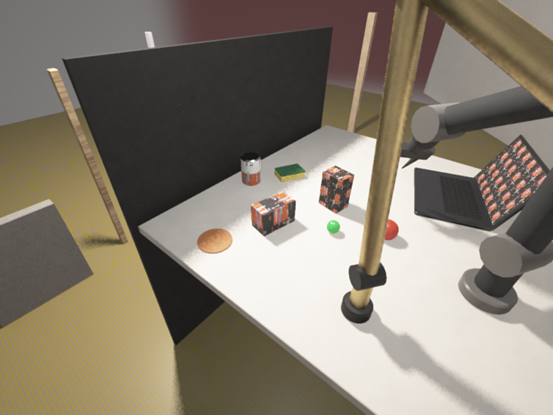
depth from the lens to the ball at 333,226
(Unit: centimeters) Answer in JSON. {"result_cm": 86.2}
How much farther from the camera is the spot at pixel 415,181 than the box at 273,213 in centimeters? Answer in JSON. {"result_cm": 28.1}
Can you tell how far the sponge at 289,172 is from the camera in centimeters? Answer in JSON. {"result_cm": 112.4}
